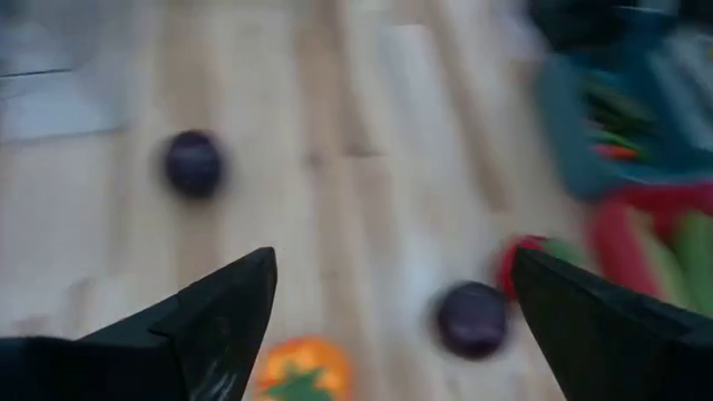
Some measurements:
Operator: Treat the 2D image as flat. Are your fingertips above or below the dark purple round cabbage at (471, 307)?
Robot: Above
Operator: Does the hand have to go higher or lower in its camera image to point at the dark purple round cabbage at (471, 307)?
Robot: Down
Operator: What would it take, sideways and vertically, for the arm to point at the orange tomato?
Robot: 2.0 inches left, then 5.7 inches down
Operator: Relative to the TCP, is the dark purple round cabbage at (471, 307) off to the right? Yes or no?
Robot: Yes
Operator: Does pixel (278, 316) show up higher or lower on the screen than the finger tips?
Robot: Lower
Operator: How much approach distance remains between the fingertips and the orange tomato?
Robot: Approximately 4.0 inches
